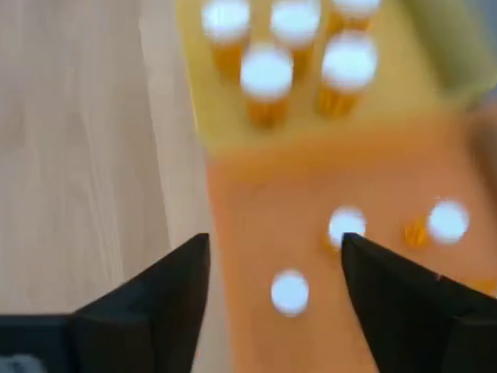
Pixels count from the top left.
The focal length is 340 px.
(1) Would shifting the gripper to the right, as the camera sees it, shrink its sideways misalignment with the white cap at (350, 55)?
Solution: yes
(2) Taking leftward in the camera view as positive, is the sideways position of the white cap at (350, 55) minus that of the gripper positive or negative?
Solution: negative
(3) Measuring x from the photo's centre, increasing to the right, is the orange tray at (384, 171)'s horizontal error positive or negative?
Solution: positive
